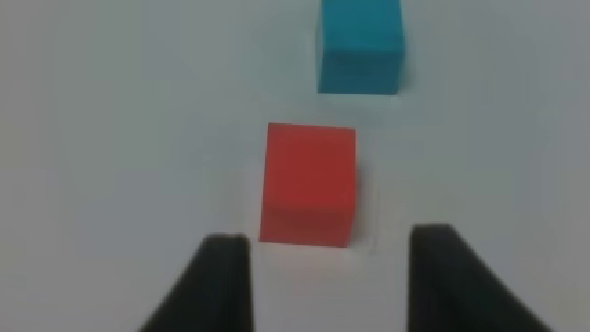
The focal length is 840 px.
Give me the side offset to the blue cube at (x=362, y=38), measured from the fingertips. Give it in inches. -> right by 1.6 in
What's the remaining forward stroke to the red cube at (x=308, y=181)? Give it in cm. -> 21.4 cm
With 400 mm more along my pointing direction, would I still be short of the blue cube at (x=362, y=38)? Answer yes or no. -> no
